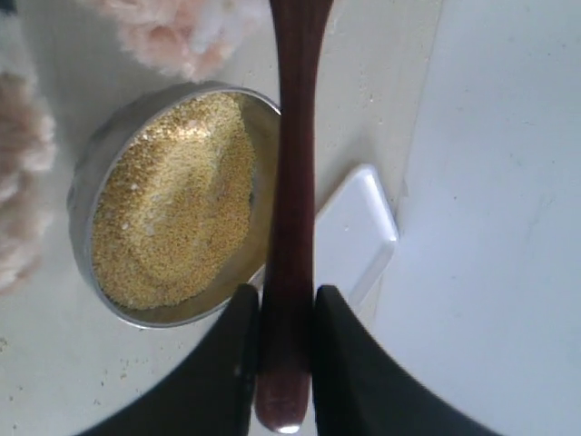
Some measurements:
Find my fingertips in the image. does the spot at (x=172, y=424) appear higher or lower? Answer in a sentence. The spot at (x=172, y=424) is lower in the image.
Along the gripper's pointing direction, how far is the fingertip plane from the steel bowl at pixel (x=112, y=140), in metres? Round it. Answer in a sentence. The approach depth from the fingertips to the steel bowl at pixel (x=112, y=140) is about 0.09 metres.
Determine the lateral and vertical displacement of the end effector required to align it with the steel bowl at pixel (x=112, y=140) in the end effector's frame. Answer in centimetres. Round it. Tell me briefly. You'd move 8 centimetres left and 3 centimetres up.
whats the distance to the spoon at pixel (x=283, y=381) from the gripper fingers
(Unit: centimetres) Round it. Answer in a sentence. The distance separating the spoon at pixel (x=283, y=381) from the fingertips is 2 centimetres.
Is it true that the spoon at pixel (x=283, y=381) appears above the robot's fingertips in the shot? No.
